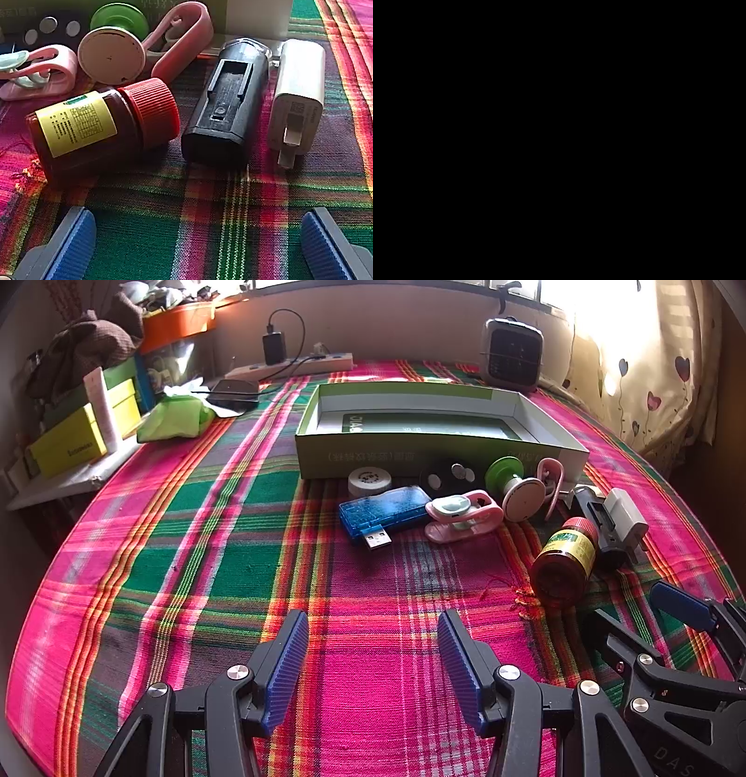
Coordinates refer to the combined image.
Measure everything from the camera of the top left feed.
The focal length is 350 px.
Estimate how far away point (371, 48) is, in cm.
20.7
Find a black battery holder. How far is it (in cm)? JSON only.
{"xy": [226, 107], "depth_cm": 14.0}
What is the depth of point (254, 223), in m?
0.124
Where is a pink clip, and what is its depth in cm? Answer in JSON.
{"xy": [36, 73], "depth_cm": 16.1}
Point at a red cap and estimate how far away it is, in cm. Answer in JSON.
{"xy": [153, 112], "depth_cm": 13.1}
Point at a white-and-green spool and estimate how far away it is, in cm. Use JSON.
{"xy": [113, 47], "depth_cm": 16.3}
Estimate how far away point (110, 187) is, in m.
0.134
